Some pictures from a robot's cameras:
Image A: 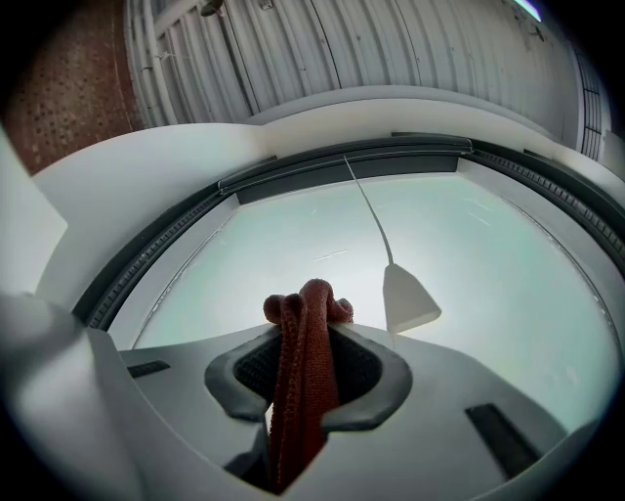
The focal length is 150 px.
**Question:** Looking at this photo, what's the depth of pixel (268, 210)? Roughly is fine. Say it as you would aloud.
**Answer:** Thirty-nine centimetres.

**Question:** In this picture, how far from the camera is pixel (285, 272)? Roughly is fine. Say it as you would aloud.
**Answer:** Nineteen centimetres.

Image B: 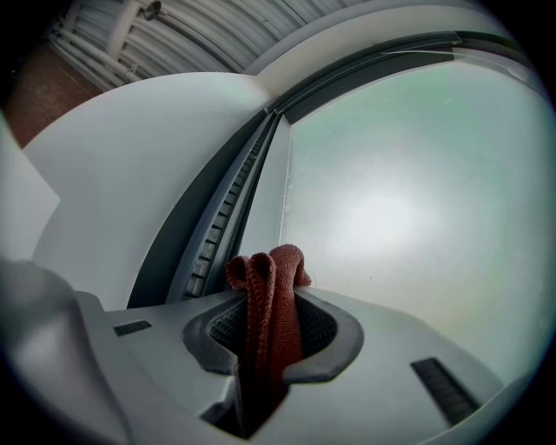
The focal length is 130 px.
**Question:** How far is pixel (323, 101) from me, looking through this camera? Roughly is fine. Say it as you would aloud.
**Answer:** Thirty-four centimetres.

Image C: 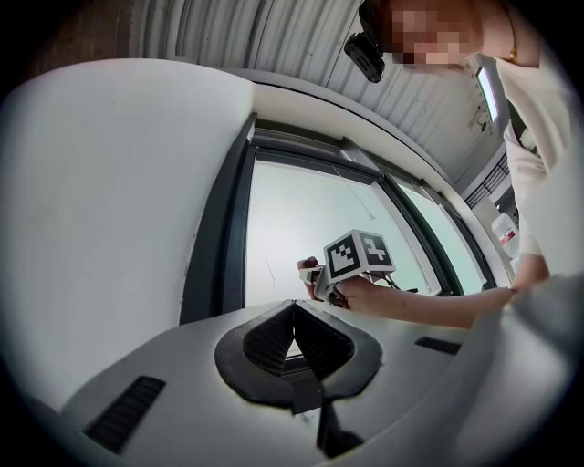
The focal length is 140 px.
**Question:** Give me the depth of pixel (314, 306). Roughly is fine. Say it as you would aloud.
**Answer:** Nine centimetres.

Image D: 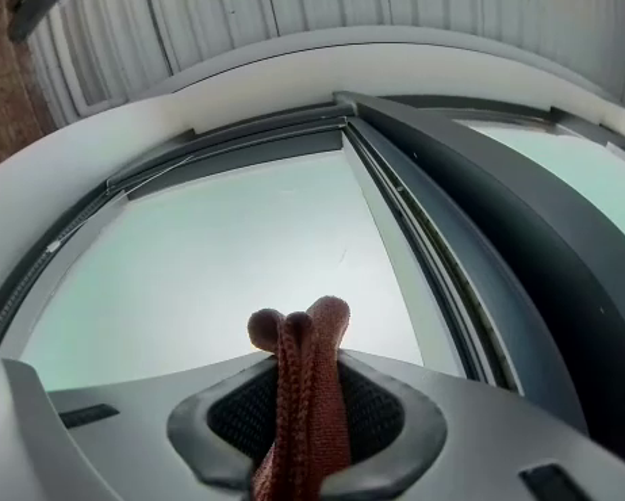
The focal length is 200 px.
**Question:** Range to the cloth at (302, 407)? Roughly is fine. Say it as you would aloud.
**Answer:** Seven centimetres.

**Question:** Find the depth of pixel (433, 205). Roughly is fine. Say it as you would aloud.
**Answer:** Fourteen centimetres.

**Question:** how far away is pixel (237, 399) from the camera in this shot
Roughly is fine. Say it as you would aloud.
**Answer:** Six centimetres.

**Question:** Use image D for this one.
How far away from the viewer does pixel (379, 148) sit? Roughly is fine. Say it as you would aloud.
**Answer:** Twenty-four centimetres.

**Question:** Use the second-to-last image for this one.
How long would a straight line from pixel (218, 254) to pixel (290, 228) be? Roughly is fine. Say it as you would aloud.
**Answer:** Twenty-six centimetres.

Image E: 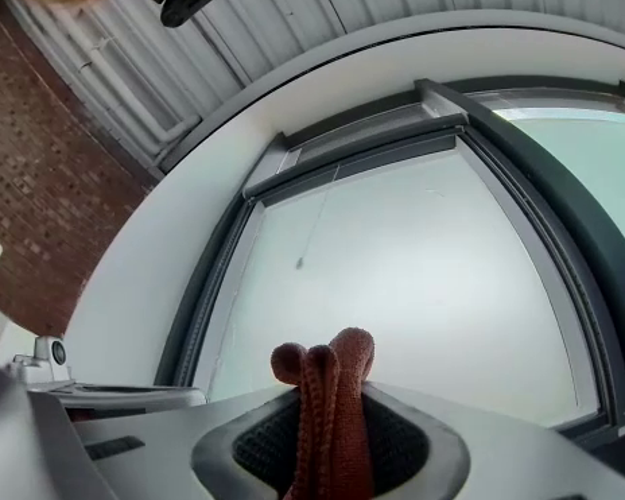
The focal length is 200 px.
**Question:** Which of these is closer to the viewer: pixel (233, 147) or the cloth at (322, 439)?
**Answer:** The cloth at (322, 439).

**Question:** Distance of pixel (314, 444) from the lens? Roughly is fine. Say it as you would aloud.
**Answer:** Six centimetres.

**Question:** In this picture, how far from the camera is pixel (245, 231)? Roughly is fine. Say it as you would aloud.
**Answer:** Seventy-six centimetres.

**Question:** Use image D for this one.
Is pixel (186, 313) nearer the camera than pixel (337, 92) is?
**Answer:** Yes.

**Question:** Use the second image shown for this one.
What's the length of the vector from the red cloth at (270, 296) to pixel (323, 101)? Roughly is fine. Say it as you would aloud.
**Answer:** Fifty-five centimetres.

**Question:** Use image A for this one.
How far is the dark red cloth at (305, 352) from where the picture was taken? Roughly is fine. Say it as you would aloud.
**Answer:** Seven centimetres.

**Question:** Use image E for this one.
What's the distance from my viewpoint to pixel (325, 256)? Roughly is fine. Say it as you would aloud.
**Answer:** Fifty-four centimetres.

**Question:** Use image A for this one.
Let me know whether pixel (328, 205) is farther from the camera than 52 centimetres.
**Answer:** No.

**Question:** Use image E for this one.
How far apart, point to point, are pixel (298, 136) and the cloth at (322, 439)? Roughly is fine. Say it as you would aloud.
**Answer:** One hundred fifty-three centimetres.

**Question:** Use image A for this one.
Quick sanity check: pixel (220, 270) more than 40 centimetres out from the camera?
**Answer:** No.

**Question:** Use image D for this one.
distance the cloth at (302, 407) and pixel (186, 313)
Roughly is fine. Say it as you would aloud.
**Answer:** Twenty centimetres.

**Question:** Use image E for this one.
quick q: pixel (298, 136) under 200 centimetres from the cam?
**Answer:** Yes.

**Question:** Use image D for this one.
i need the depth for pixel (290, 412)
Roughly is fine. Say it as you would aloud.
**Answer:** Seven centimetres.

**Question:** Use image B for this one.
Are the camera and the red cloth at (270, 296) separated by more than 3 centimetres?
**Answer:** Yes.

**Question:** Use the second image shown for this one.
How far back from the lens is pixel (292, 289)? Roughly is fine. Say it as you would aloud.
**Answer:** Eight centimetres.

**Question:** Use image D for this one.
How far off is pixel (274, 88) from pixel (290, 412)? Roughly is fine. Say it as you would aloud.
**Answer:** One hundred thirty-three centimetres.

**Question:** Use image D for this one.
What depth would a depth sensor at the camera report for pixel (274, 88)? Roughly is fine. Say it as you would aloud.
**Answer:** Ninety-six centimetres.

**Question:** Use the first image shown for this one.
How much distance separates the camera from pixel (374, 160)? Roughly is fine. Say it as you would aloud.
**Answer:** Thirty-six centimetres.

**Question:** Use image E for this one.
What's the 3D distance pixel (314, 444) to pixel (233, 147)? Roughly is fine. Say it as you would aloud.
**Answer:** One hundred eleven centimetres.

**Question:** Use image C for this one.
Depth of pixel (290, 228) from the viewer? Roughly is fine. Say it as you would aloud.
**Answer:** Forty-four centimetres.

